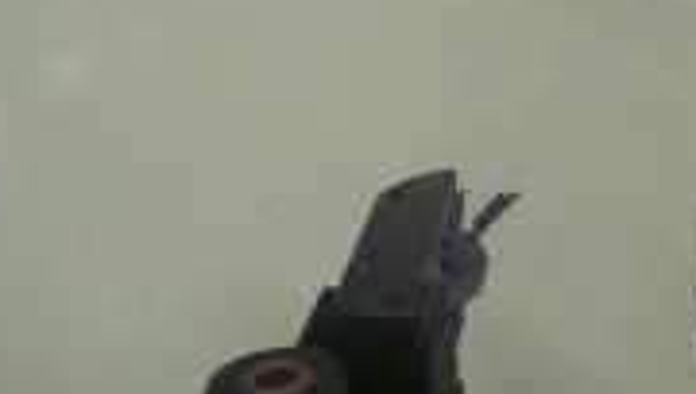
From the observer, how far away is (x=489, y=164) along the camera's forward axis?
0.550 ft

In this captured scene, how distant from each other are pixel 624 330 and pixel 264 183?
7.6 centimetres

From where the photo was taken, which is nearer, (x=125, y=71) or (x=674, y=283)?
(x=674, y=283)

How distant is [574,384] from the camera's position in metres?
0.145

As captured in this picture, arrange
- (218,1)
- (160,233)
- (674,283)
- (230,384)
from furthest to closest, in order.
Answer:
(218,1) → (160,233) → (674,283) → (230,384)

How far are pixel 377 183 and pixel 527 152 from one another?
0.101 feet

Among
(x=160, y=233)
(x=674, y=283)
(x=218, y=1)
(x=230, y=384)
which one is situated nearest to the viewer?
(x=230, y=384)

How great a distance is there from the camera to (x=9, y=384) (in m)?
0.166

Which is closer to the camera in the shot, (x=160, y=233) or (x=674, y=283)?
(x=674, y=283)

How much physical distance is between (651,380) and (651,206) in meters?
0.035

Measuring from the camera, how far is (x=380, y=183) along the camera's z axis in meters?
0.170

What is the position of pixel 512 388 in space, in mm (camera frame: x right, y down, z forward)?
(29, 34, 147)

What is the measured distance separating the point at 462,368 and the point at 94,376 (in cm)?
6.6

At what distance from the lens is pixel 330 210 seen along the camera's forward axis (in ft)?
0.556

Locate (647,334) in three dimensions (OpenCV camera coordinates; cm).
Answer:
(5.4, 2.5, 14.6)

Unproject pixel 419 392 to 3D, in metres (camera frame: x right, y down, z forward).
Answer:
(0.006, 0.017, 0.074)

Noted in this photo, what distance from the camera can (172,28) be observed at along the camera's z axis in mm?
197

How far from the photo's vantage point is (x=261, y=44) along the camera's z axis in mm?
191

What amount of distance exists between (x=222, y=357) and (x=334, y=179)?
4.0 cm

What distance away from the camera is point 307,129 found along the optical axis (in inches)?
7.04

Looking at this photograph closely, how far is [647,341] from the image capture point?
0.145 meters

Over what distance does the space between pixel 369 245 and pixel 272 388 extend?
0.064ft

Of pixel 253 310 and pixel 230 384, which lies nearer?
pixel 230 384
